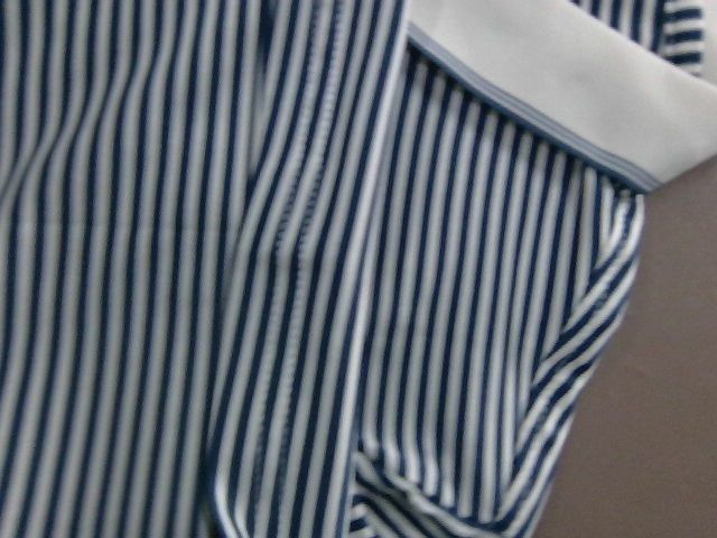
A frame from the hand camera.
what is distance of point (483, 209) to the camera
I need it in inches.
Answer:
I'd say 6.2 in.
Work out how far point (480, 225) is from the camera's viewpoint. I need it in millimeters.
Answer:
157 mm from the camera.
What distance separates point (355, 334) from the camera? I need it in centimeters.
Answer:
I'd say 14.6 cm.
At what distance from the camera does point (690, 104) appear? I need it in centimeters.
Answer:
About 15.5 cm.
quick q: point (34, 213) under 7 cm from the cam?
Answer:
no
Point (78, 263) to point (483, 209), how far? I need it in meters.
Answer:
Looks like 0.117 m.
